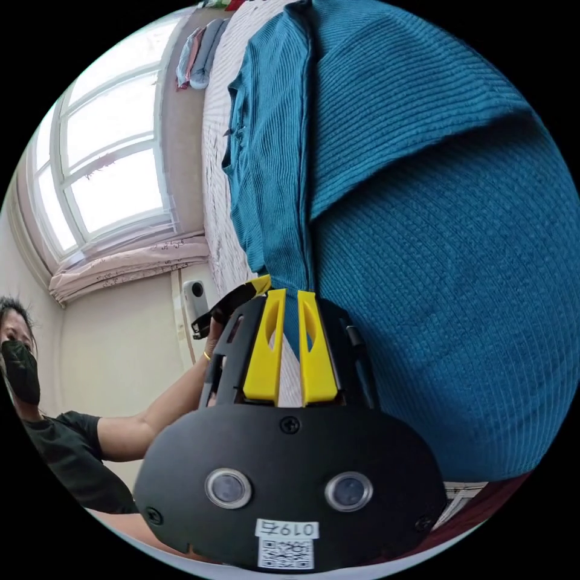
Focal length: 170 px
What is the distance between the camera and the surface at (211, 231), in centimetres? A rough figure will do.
151
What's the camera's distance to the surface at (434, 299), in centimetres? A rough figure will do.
10
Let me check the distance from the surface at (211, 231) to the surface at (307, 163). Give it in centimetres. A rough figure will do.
167
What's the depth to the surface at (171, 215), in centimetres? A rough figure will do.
172
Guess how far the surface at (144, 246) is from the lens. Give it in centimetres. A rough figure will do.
177
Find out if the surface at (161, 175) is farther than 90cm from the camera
yep
